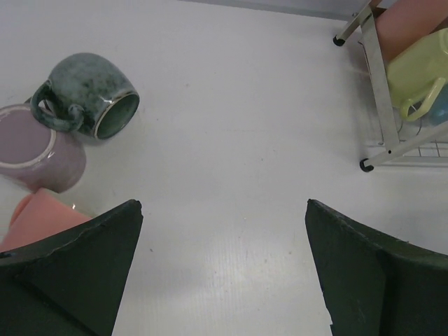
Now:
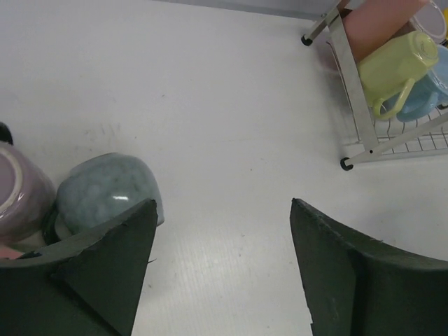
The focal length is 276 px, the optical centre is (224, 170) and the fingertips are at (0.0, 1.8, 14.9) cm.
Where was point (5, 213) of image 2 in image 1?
[38, 164]
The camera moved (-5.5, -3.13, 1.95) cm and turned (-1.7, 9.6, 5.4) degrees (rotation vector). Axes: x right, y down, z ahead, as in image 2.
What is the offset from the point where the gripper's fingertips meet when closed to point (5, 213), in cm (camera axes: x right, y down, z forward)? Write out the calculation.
In image 1: (38, 164)
Lens distortion: small
With the camera's turn undone = (38, 164) rotated by (1.7, -9.6, -5.4) degrees = (-39, 177)
Parallax in x = -39 - 5 = -44 px
Pixels from centre = -39 - 224 = -263 px
Depth = (focal length * move right - pixels from centre * move ahead) / parallax = (276 * (-5.5) - (-263) * 1.95) / (-44) = (-1518 - (-512.85)) / (-44) = -1005.15 / (-44) = 22.8 cm
Right of the camera ~ -18.3 cm
Down from the camera ~ 3.7 cm
Offset = (right, down, depth) - fingertips = (-18.3, 3.7, 22.8) - (0.0, 1.8, 14.9) = (-18.3, 1.9, 7.9) cm
Would closing now pinch that exact spot? no
